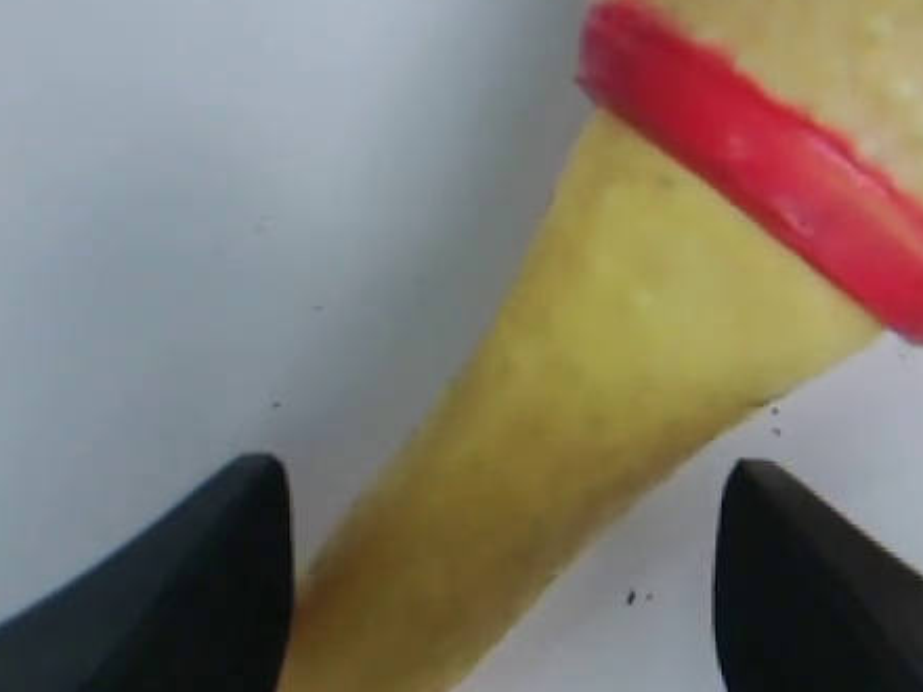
| the chicken at (x=875, y=72) lateral displacement from the gripper axis | 30 millimetres to the right. |
| vertical end effector jog to the chicken at (x=875, y=72) in wrist frame | 61 millimetres up. |
| depth at the chicken at (x=875, y=72) | 87 millimetres. |
